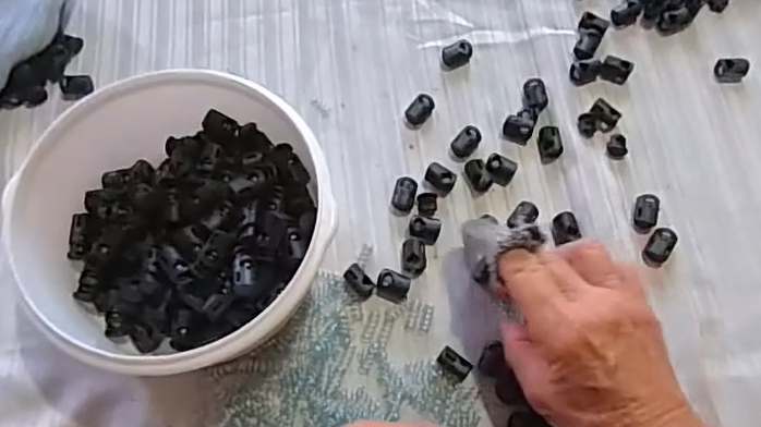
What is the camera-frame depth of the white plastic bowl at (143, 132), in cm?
36.0
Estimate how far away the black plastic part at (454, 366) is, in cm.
36.8
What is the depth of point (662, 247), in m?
0.382
